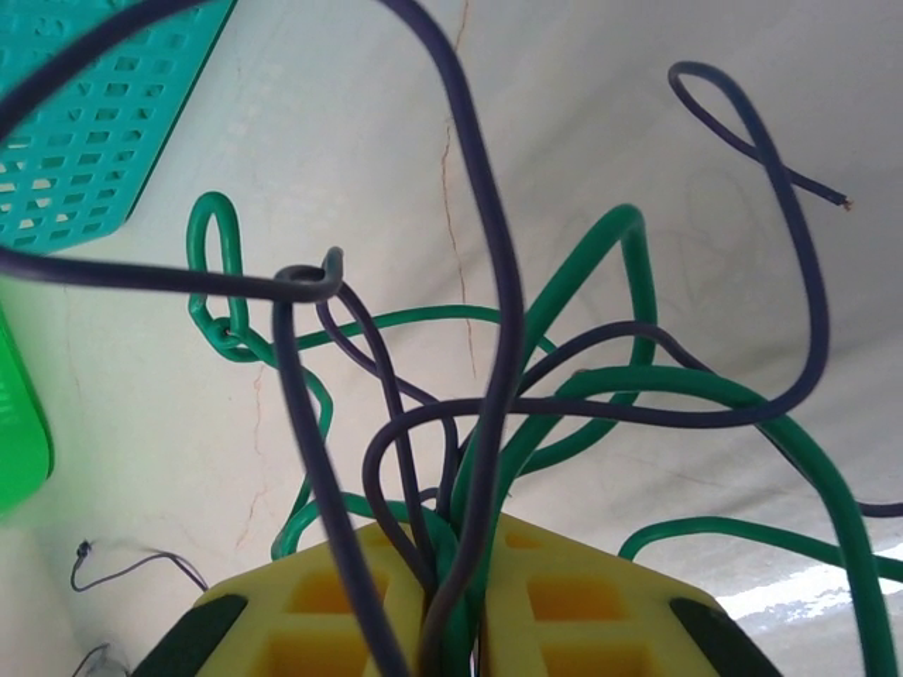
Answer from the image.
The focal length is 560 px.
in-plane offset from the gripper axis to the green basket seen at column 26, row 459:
Left by 0.257 m, then down by 0.141 m
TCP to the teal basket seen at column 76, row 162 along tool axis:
0.133 m
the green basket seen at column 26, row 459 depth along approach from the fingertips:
0.191 m
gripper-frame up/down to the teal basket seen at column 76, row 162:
Up by 0.040 m
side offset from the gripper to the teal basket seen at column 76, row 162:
Left by 0.135 m
